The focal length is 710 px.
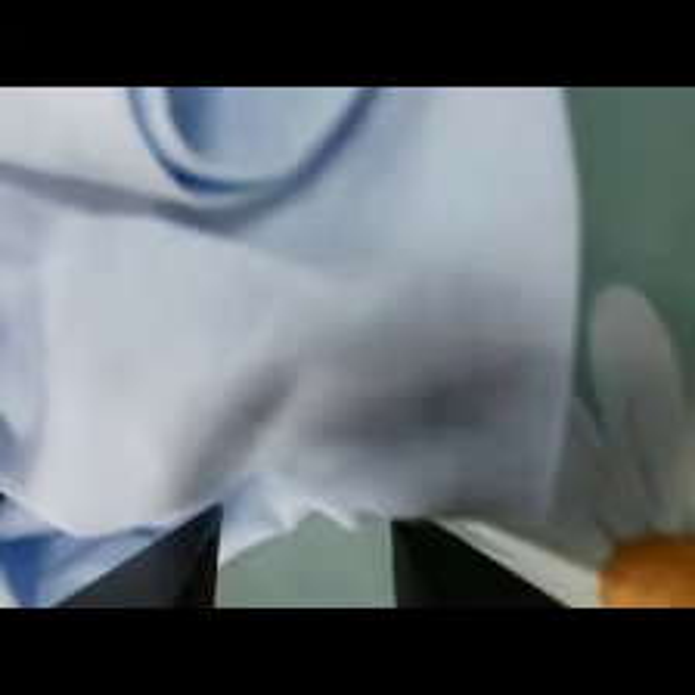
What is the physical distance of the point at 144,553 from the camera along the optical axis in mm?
156

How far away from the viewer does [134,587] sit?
0.138m

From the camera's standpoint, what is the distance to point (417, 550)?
170 mm

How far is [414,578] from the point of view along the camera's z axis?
0.567ft

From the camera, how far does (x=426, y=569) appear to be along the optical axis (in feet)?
0.532

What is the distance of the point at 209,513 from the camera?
0.604 ft

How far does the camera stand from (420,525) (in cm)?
17.4

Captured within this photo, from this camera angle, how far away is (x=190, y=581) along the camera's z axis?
156 mm

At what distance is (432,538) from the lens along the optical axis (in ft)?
0.546
